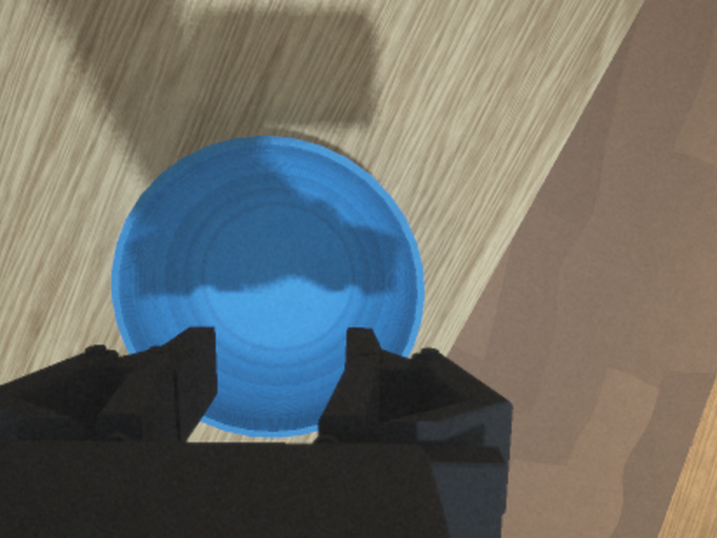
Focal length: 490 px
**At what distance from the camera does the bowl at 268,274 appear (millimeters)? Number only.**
228

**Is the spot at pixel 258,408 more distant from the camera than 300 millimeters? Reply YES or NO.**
NO

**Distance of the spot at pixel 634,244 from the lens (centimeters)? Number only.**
23.7

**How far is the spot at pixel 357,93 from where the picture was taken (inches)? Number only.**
8.5

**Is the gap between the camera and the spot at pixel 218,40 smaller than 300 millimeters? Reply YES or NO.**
YES

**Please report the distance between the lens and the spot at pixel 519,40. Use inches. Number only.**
8.5

